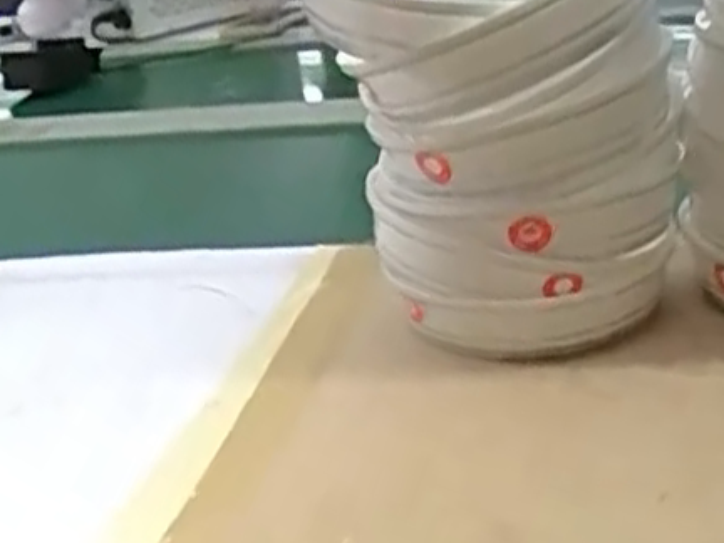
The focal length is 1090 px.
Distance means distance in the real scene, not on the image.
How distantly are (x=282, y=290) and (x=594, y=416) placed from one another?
0.808 ft

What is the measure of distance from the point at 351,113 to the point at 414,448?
1.806 ft

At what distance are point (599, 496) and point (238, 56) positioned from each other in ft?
3.69

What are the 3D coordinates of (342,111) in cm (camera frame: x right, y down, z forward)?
(-1.7, -14.5, 98.9)

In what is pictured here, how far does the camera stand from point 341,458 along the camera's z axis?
0.49 meters

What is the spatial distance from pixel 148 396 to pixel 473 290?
182mm

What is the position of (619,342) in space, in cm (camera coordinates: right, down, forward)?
(12.6, 3.5, 52.4)

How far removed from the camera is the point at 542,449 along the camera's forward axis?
1.522 ft

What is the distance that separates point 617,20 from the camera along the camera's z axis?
0.46 metres

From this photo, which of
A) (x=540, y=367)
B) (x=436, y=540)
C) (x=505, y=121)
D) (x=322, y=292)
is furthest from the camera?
(x=322, y=292)

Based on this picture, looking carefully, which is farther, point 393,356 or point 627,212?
point 393,356

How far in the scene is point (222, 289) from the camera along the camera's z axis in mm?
676

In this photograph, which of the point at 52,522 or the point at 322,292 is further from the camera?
the point at 322,292

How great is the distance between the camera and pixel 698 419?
1.521 ft

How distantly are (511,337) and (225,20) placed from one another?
1042 mm

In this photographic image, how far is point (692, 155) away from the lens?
557 mm

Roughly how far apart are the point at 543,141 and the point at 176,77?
1077mm

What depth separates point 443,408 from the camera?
510mm

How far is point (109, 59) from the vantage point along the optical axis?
4.896ft

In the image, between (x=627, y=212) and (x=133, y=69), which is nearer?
(x=627, y=212)

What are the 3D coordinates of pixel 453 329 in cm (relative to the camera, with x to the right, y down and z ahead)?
(4.6, 2.9, 54.8)

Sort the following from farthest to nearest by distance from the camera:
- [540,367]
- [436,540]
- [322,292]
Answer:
[322,292] > [540,367] > [436,540]

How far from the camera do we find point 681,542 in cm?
38.8
